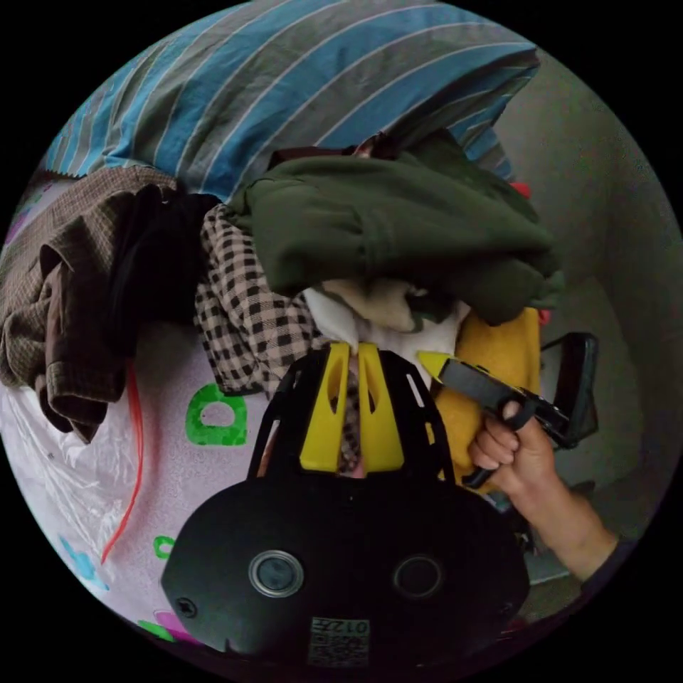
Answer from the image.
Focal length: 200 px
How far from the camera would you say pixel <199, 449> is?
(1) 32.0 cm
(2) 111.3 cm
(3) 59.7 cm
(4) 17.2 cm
(4)
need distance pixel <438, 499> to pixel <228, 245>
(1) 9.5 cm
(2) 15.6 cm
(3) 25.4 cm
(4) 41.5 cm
(3)
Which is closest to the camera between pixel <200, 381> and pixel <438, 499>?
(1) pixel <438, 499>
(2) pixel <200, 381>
(1)
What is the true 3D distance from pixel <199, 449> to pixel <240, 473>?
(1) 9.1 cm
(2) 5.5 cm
(2)
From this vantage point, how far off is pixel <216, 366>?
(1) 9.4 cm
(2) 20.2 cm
(2)
